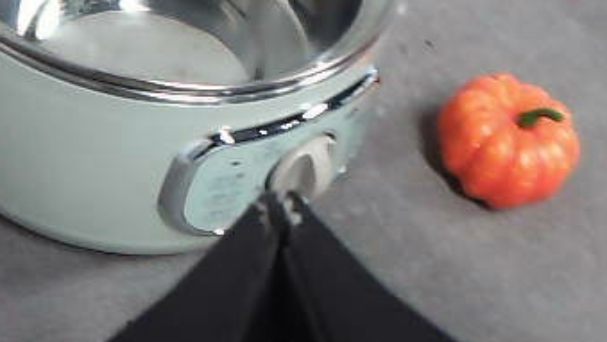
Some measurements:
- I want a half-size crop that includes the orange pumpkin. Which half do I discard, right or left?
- left
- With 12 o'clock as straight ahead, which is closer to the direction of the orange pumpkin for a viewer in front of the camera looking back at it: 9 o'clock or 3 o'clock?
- 9 o'clock
